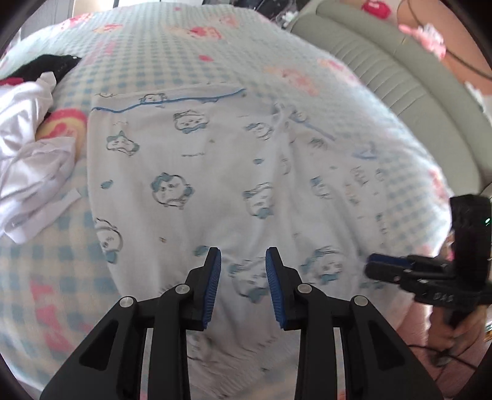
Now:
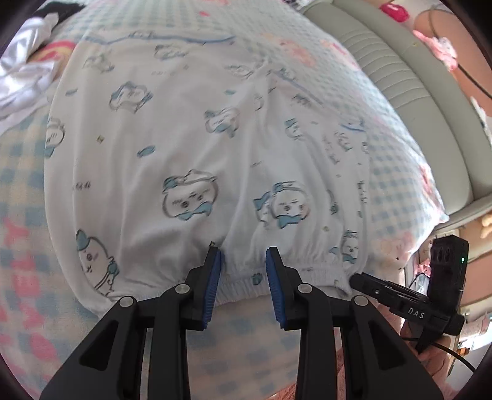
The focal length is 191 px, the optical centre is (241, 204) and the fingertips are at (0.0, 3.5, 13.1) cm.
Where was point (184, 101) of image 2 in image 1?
[222, 184]
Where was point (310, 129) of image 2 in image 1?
[331, 177]
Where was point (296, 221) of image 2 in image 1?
[336, 277]
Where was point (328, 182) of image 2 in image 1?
[352, 229]
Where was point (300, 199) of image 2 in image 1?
[337, 259]
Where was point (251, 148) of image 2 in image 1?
[290, 221]
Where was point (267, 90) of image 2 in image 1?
[289, 145]
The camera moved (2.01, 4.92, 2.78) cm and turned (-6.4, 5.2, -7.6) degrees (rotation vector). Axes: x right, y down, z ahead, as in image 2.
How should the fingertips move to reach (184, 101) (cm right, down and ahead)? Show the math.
In image 1: (222, 184)
Lens distortion: too large to triangulate
Estimated depth ≈ 14.0 cm
Right of the camera ≈ -4.8 cm
Down from the camera ≈ -8.7 cm
From the fingertips = (right, down, depth) − fingertips = (-4.8, -8.7, 14.0) − (0.0, 3.5, 13.1) = (-4.8, -12.2, 0.9) cm
Between the fingers? no
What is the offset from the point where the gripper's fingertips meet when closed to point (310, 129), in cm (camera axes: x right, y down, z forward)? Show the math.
In image 1: (331, 177)
Lens distortion: too large to triangulate
Estimated depth ≈ 22.9 cm
Right of the camera ≈ 9.2 cm
Down from the camera ≈ -10.0 cm
From the fingertips = (right, down, depth) − fingertips = (9.2, -10.0, 22.9) − (0.0, 3.5, 13.1) = (9.2, -13.5, 9.8) cm
Between the fingers? no
